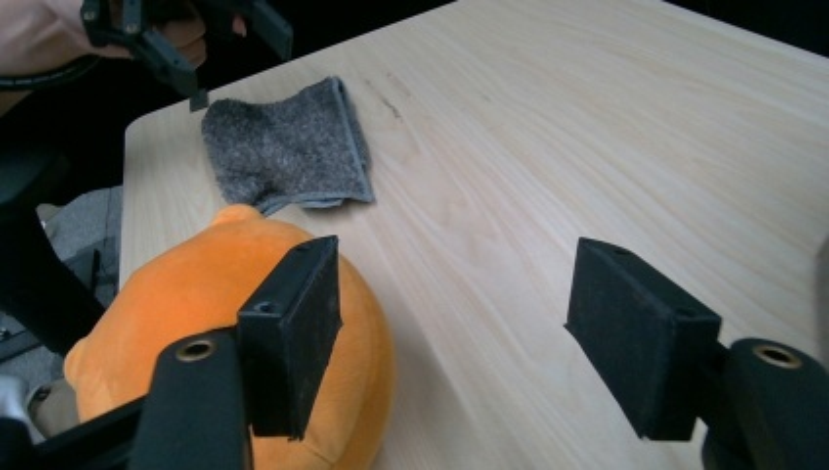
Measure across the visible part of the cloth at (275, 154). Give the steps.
True span ≈ 12.4 cm
Edges: (213, 168), (360, 136)
Span in the image = √((360 - 213)² + (168 - 136)²) = 150 px
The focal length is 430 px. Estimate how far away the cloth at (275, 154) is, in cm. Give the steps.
Distance = focal length · true span / span in the image = 430 · 12.4 / 150 = 35.5 cm
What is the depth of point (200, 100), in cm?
48.7
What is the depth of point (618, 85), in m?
0.39
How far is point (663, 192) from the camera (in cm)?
29.3
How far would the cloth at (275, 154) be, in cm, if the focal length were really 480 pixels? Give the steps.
Distance = focal length · true span / span in the image = 480 · 12.4 / 150 = 39.7 cm
